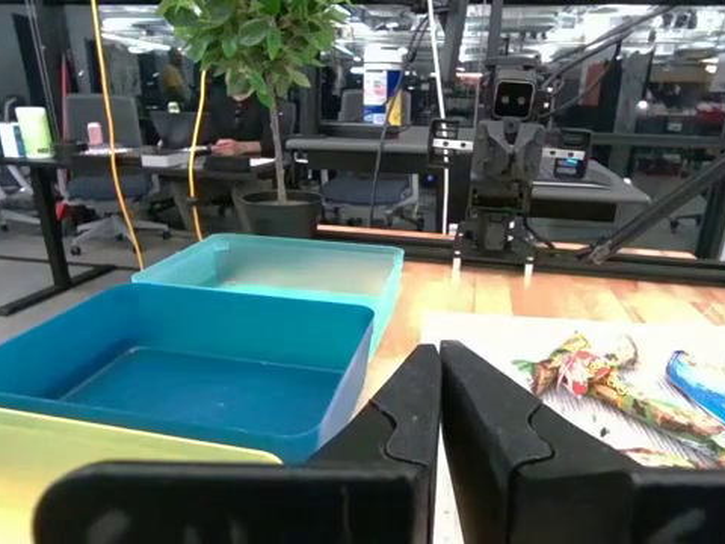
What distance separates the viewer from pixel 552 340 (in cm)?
51.9

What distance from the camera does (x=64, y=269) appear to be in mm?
2973

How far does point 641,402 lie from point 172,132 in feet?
8.962

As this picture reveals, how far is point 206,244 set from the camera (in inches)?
24.68

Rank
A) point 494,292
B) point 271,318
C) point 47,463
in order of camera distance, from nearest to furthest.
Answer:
point 47,463 < point 271,318 < point 494,292

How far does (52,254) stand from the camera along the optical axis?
9.557 ft

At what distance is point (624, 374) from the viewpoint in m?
0.452

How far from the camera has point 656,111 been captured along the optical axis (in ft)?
10.900

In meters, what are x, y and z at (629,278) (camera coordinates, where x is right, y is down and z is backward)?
(0.396, 0.010, -0.705)

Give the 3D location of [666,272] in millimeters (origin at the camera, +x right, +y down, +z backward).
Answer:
(450, 1, -697)

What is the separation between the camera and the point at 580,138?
0.566m

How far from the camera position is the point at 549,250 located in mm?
768

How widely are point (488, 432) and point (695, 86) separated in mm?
4044

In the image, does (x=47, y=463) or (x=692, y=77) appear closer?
(x=47, y=463)

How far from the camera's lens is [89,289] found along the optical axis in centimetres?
297.4

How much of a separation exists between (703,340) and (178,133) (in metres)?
2.652

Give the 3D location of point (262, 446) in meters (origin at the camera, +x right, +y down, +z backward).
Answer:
(-0.056, 0.097, -0.273)

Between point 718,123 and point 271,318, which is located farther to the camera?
point 718,123

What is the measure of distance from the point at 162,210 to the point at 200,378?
369.2cm

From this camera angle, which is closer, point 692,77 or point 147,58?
point 692,77

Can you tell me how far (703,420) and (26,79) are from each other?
4943 millimetres

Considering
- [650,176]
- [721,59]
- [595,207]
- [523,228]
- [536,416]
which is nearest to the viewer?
[536,416]

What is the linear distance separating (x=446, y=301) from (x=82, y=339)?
1.317 ft
